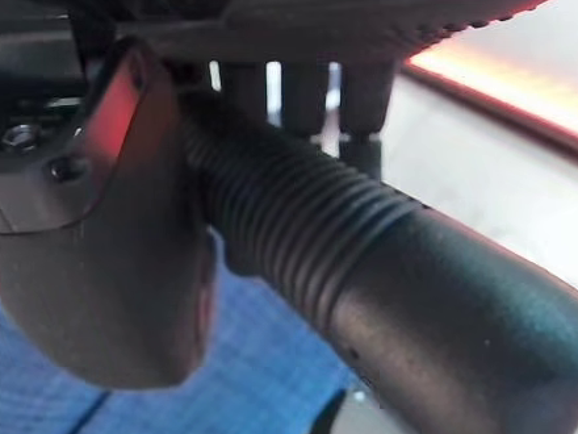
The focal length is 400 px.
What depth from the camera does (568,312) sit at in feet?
0.20

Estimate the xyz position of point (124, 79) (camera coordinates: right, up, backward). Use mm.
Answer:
(-26, 21, -58)

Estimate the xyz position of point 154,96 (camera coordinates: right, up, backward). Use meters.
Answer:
(-0.023, 0.021, -0.065)

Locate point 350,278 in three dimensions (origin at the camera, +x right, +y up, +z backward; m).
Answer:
(0.010, -0.010, -0.068)

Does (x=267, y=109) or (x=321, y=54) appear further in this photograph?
(x=267, y=109)

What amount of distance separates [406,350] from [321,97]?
65 mm

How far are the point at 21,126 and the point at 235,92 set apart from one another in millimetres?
56

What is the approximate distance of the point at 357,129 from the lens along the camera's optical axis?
112mm

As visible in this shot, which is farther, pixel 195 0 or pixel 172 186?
pixel 172 186

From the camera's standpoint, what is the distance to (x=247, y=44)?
6.6 cm

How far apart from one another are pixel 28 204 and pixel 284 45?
48 millimetres

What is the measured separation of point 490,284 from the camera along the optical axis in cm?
6.4

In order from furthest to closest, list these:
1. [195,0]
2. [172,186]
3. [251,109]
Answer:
[251,109], [172,186], [195,0]

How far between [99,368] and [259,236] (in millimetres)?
44

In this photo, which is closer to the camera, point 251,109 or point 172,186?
point 172,186

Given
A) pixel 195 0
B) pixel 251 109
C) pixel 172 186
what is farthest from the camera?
pixel 251 109

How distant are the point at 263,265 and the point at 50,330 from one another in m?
0.04

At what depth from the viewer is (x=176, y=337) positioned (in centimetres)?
8.5

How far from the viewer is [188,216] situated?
0.08 m

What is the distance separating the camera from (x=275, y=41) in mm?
66

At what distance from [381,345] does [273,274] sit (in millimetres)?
23

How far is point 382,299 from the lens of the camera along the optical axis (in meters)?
0.07

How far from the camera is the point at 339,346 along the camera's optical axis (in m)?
0.07
